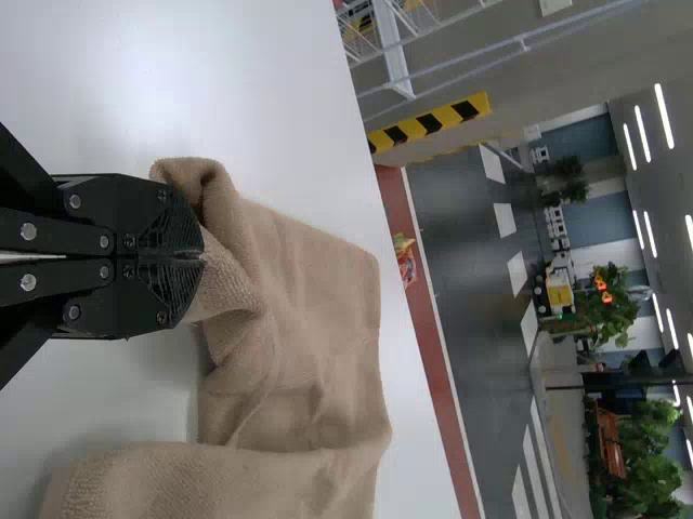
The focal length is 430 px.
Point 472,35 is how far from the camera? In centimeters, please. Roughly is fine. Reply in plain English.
In this image, the depth of point 472,35 is roughly 203 cm.
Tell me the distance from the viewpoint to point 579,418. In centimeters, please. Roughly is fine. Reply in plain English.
The camera sees point 579,418 at a depth of 976 cm.
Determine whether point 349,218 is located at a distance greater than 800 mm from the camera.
no
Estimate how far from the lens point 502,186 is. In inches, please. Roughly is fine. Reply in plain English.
Point 502,186 has a depth from the camera of 296 in.
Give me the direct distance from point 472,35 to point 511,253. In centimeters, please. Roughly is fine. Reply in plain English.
The distance from point 472,35 to point 511,253 is 535 cm.
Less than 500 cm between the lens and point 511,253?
no
